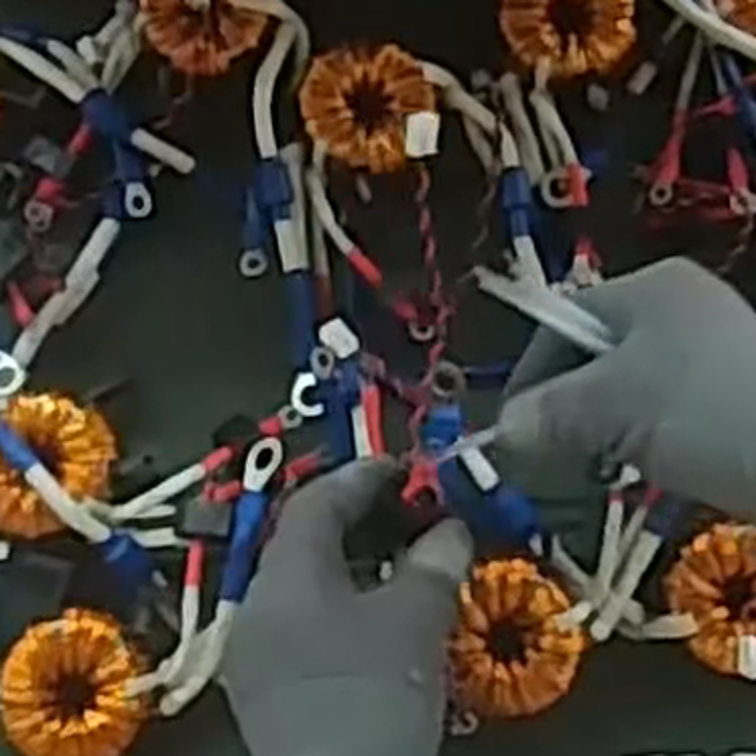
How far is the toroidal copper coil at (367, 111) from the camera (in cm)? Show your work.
Edge pixels: (298, 109), (437, 109)
Physical size: about 5.9 cm
Size in the image = 437 - 298 = 139 px
Focal length: about 1500 px
Distance from the camera = focal length * physical size / size in the image = 1500 * 5.9 / 139 = 63.7 cm
